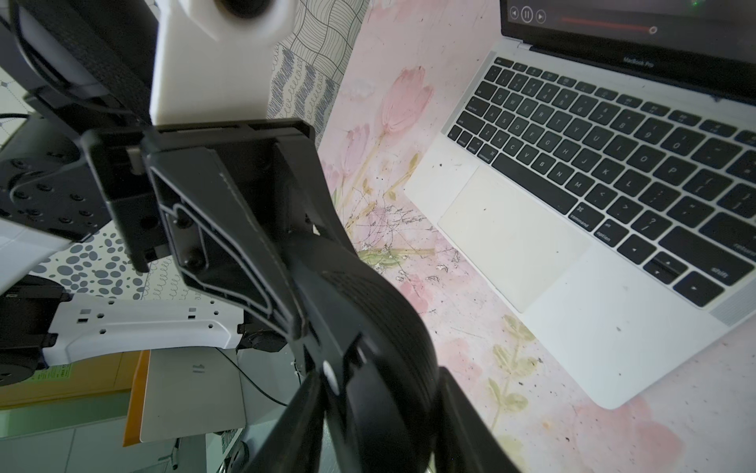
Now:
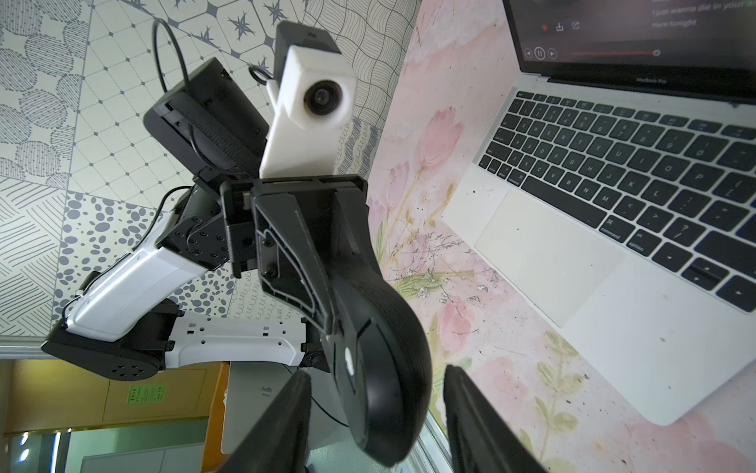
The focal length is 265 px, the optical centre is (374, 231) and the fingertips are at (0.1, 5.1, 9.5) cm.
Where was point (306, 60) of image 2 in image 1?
out of view
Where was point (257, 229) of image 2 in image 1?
[161, 203]
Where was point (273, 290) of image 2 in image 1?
[202, 285]
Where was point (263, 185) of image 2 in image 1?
[160, 135]
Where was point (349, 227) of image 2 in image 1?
[305, 193]
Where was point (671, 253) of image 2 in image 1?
[636, 245]
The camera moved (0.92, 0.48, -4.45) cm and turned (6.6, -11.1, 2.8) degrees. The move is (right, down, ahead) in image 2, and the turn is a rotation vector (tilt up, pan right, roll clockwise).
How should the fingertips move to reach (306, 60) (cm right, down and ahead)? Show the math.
Same point in image 1: out of view, so can't triangulate
Depth ≈ 12.5 cm
Right of the camera ≈ -3.2 cm
Down from the camera ≈ -7.5 cm
Offset = (right, down, depth) - fingertips = (-3.2, -7.5, 12.5) - (0.1, 5.1, 9.5) = (-3.3, -12.6, 3.0) cm
Is that point where the fingertips would close? no
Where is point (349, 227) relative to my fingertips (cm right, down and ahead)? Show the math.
Same point in image 1: (305, 193)
Lens distortion: small
Without the rotation = (305, 193) rotated by (-6.6, 11.1, -2.8) degrees = (357, 227)
Parallax in x = 357 - 349 = 8 px, too small to triangulate
Depth ≈ 16.2 cm
Right of the camera = (x - centre x) * depth / focal length = (349 - 374) * 16.2 / 265 = -1.5 cm
Down from the camera = (y - centre y) * depth / focal length = (227 - 231) * 16.2 / 265 = -0.2 cm
Offset = (right, down, depth) - fingertips = (-1.5, -0.2, 16.2) - (0.1, 5.1, 9.5) = (-1.6, -5.3, 6.7) cm
Is that point where the fingertips would close? no
